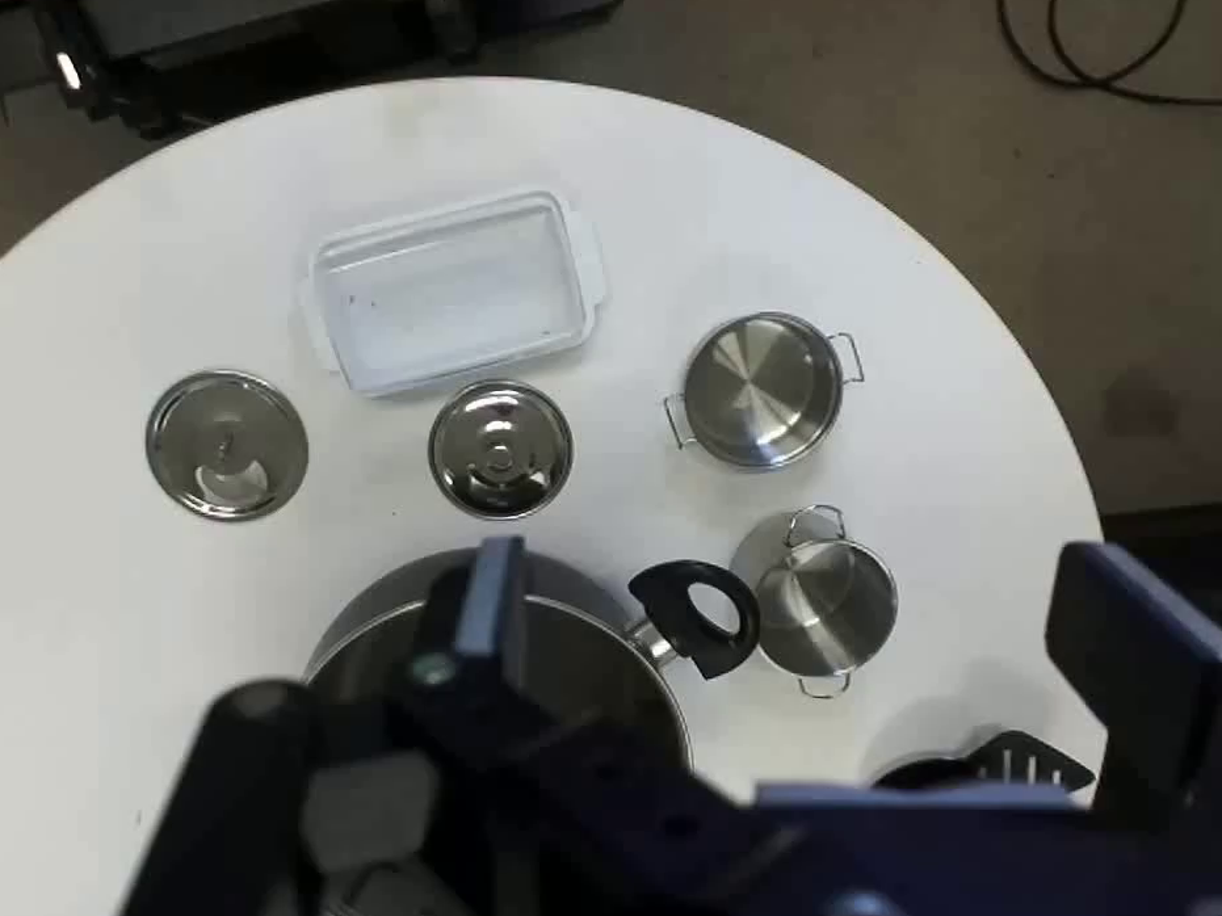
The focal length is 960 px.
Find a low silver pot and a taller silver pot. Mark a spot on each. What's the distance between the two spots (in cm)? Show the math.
Low silver pot: pixel (763, 390), depth ≈ 60.1 cm
Taller silver pot: pixel (827, 609), depth ≈ 62.0 cm
Offset in the image plane ≈ 14.7 cm
Depth offset = 62.0 − 60.1 = 1.9 cm
Total distance = √(offset in the image plane² + depth offset²) = √(14.7² + 1.9²) = 14.8 cm
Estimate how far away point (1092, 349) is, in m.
1.491
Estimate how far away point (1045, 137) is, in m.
1.402
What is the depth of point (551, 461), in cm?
63.5
